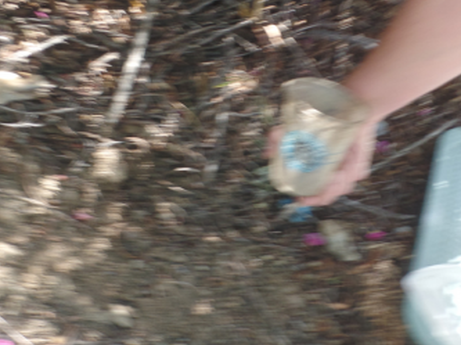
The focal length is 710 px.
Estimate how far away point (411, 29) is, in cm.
80.6
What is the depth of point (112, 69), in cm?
108.5
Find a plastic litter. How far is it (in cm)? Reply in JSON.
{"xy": [313, 135], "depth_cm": 91.3}
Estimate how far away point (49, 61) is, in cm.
106.2
